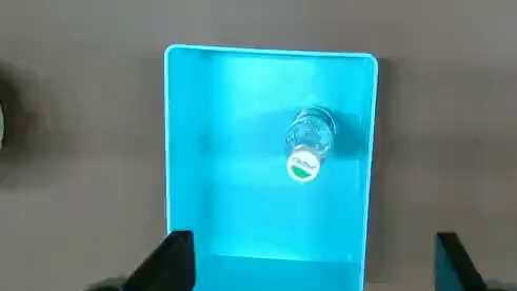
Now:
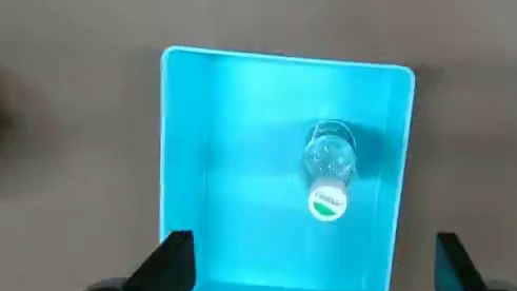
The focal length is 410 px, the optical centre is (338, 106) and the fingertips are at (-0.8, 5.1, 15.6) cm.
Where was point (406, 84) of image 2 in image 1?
[371, 70]
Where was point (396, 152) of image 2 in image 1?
[366, 130]
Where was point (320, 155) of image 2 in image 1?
[300, 133]
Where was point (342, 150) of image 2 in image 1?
[321, 129]
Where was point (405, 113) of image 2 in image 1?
[371, 95]
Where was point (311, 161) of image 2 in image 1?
[292, 137]
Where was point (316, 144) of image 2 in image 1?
[297, 124]
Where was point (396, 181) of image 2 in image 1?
[368, 158]
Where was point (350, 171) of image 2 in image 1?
[328, 149]
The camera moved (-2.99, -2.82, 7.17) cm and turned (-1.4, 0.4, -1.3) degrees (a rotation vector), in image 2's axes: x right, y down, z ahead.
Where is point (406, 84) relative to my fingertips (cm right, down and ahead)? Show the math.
In image 1: (371, 70)
Lens distortion: small
Corrected for the turn = (371, 70) rotated by (1.4, -0.4, 1.3) degrees = (369, 61)
Shift in x = 369 - 406 = -37 px
Pixels from centre = 369 - 338 = 31 px
Depth = (focal length * move right - pixels from centre * move ahead) / shift = (410 * (-2.99) - 31 * 7.17) / (-37) = (-1225.9 - 222.27) / (-37) = -1448.17 / (-37) = 39.1 cm
Right of the camera = (x - centre x) * depth / focal length = (406 - 338) * 39.1 / 410 = 6.5 cm
Down from the camera = (y - centre y) * depth / focal length = (84 - 106) * 39.1 / 410 = -2.1 cm
From the fingertips = (right, down, depth) - fingertips = (6.5, -2.1, 39.1) - (-0.8, 5.1, 15.6) = (7.3, -7.2, 23.5) cm
Is that point where the fingertips would close? no
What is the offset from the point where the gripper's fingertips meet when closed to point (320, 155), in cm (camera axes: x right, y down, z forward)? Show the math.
In image 1: (300, 133)
Lens distortion: small
Corrected for the turn = (300, 133) rotated by (1.4, -0.4, 1.3) degrees = (297, 122)
Shift in y = 122 - 155 = -33 px
Pixels from centre = 122 - 106 = 16 px
Depth = (focal length * move down - pixels from centre * move ahead) / shift = (410 * (-2.82) - 16 * 7.17) / (-33) = (-1156.2 - 114.72) / (-33) = -1270.92 / (-33) = 38.5 cm
Right of the camera = (x - centre x) * depth / focal length = (320 - 338) * 38.5 / 410 = -1.7 cm
Down from the camera = (y - centre y) * depth / focal length = (155 - 106) * 38.5 / 410 = 4.6 cm
From the fingertips = (right, down, depth) - fingertips = (-1.7, 4.6, 38.5) - (-0.8, 5.1, 15.6) = (-0.9, -0.5, 22.9) cm
Is that point where the fingertips would close? no
